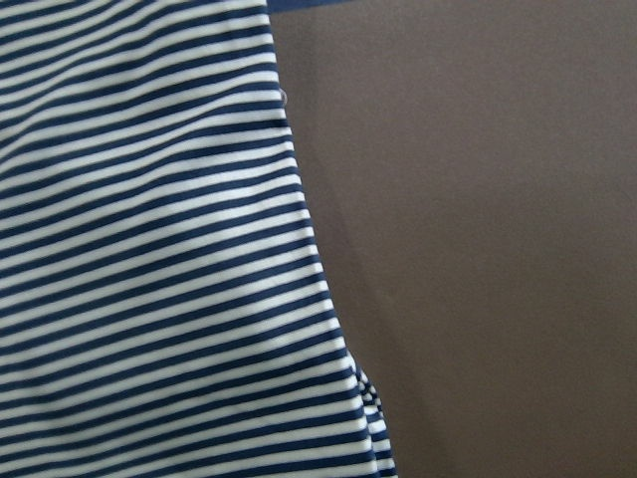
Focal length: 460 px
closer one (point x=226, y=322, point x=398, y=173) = point x=226, y=322
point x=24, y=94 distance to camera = 16 centimeters
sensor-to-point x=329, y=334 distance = 14 centimeters
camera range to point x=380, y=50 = 17 centimeters
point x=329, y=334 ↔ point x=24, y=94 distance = 13 centimeters
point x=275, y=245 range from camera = 15 centimeters
